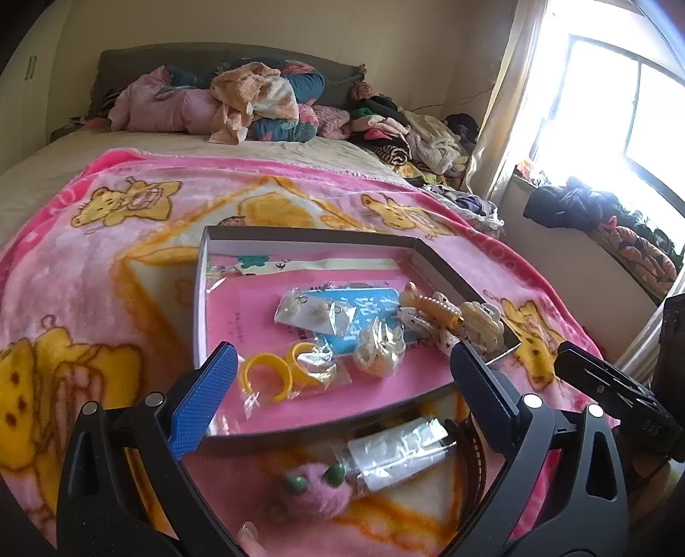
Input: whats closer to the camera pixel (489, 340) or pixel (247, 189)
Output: pixel (489, 340)
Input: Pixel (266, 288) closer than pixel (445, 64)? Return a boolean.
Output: True
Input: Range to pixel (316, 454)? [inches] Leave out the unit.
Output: 5.7
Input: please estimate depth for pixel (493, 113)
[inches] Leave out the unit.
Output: 55.3
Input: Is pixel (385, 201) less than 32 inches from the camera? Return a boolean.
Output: True
